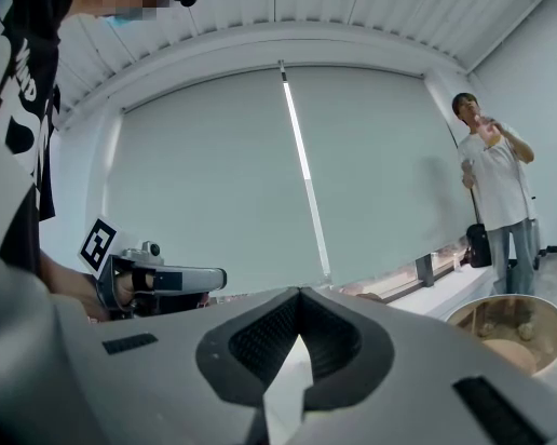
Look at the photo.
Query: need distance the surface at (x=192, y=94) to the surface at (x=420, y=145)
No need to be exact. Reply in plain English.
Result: Estimated: 209 centimetres.
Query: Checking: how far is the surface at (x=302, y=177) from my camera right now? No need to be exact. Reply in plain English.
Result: Close to 103 centimetres.
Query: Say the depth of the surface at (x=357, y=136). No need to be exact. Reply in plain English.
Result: 103 centimetres from the camera.
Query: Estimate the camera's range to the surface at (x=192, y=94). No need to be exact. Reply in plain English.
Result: Close to 114 centimetres.
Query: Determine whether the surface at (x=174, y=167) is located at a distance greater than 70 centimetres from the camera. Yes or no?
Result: yes
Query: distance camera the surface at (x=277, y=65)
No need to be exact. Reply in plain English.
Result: Maybe 112 centimetres.
